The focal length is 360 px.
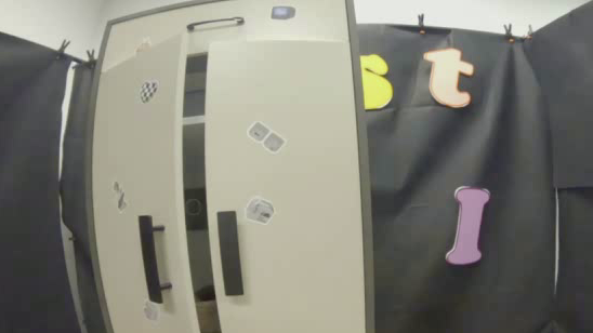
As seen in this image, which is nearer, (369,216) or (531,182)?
(369,216)

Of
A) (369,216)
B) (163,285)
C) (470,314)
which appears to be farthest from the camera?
(470,314)

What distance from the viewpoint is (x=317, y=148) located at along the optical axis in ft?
1.790

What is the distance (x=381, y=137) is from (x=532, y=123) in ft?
1.921

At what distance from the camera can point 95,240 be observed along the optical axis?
0.523m

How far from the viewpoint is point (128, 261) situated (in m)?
0.483

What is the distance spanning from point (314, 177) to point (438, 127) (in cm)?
75.2

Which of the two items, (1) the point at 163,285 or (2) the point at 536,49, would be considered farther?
(2) the point at 536,49

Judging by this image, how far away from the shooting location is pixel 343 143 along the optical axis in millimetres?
559

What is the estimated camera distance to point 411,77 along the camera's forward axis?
3.785 feet

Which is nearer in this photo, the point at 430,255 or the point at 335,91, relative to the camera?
the point at 335,91

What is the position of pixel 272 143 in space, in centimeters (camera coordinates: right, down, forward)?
(-3.7, -4.1, 52.7)

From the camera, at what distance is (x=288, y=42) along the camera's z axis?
1.843 feet

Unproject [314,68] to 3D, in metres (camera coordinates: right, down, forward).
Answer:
(0.027, -0.190, 0.564)

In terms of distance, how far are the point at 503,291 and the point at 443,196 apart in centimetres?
45.8

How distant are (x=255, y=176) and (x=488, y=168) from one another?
90.5cm

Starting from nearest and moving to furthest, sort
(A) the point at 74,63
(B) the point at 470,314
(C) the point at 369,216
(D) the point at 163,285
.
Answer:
(D) the point at 163,285 < (C) the point at 369,216 < (B) the point at 470,314 < (A) the point at 74,63

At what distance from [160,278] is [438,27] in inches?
51.79

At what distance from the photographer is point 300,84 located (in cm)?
55.3

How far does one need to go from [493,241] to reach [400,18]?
3.299 feet

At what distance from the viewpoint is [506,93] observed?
109.3 centimetres

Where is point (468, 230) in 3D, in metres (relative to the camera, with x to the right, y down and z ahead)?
(0.575, 0.229, 1.035)

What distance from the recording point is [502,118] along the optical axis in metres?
1.084
